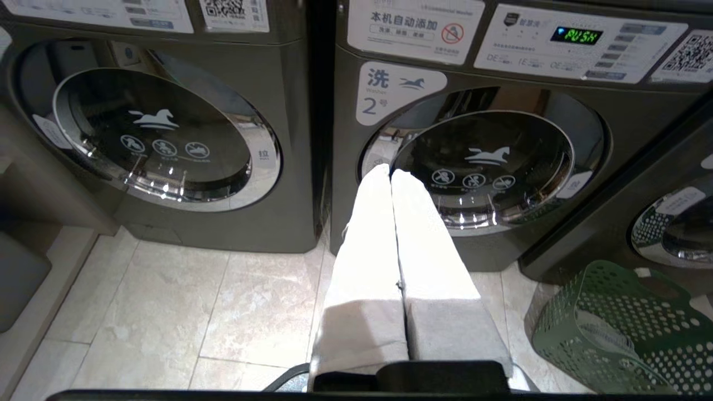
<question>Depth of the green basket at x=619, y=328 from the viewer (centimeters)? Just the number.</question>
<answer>122.3</answer>
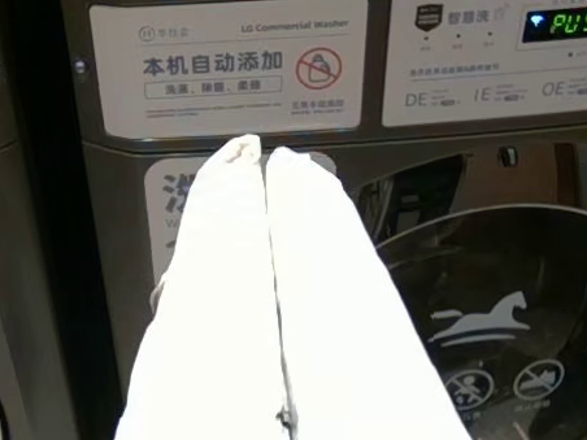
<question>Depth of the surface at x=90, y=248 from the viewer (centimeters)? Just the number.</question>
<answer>77.2</answer>
